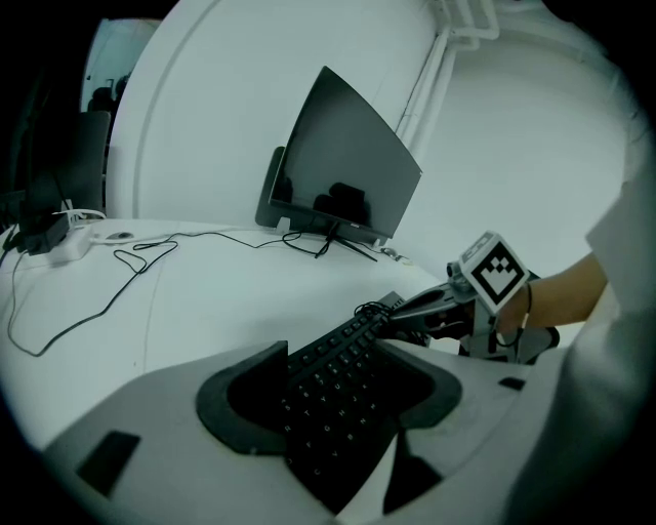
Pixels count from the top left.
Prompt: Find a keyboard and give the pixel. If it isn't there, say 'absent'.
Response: [333, 401]

